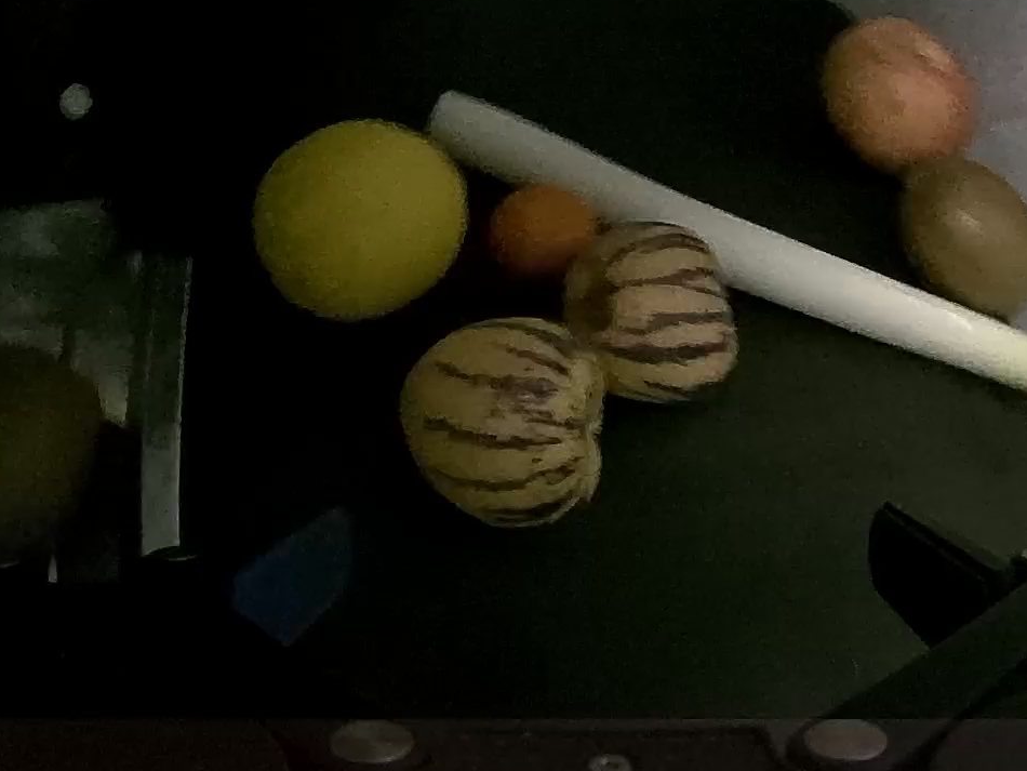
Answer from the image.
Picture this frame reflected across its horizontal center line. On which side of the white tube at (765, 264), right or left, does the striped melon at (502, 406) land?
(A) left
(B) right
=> A
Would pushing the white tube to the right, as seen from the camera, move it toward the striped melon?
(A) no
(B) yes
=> A
